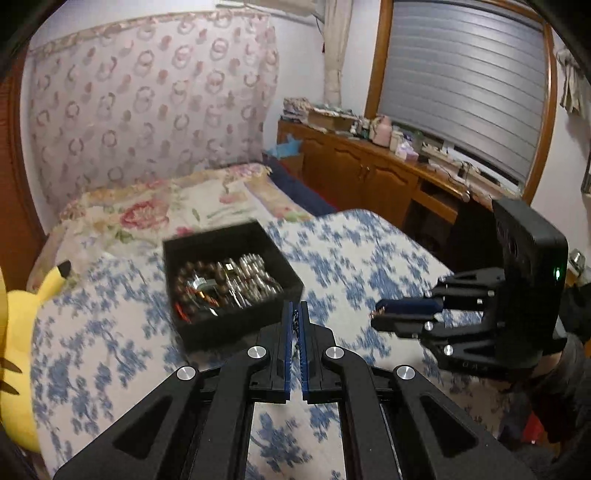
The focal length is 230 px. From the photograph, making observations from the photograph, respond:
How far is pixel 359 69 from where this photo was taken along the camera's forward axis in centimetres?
151.8

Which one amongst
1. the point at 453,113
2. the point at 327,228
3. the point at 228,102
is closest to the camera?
the point at 327,228

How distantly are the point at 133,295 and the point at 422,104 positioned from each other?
79.15 inches

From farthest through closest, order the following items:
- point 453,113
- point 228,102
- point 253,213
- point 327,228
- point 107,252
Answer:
1. point 228,102
2. point 453,113
3. point 253,213
4. point 107,252
5. point 327,228

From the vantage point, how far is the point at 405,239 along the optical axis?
1.382 feet

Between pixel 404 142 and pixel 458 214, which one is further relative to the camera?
pixel 404 142

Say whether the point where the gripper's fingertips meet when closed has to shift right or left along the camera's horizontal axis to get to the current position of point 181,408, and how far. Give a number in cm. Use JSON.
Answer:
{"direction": "left", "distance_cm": 3.3}

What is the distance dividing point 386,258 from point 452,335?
0.814 feet

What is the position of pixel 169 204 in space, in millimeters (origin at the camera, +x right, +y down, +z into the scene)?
(-600, -223, 953)

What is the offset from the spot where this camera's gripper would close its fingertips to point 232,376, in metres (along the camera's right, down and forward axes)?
(-0.021, 0.007, -0.065)

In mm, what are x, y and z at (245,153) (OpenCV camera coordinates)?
(-486, -946, 2025)

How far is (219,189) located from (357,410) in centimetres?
119.8

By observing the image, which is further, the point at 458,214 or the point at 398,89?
the point at 398,89

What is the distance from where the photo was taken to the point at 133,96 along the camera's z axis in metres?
1.12

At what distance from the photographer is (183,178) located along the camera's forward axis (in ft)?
3.87

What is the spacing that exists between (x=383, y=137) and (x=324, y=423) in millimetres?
1762

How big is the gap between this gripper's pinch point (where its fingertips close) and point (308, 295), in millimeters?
156

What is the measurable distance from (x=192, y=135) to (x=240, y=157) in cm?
52.9

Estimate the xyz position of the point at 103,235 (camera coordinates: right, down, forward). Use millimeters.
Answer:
(-814, -70, 709)

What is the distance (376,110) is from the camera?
64.72 inches

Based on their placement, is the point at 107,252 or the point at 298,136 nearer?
the point at 107,252

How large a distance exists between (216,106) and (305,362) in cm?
211.7

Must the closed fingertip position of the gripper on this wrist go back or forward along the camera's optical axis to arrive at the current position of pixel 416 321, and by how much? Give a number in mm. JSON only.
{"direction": "forward", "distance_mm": 26}

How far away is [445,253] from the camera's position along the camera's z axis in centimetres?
76.6

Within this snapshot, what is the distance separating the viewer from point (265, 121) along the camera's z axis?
1980 mm

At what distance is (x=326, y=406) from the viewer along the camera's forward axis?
0.579 ft

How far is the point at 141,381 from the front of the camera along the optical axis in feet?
0.52
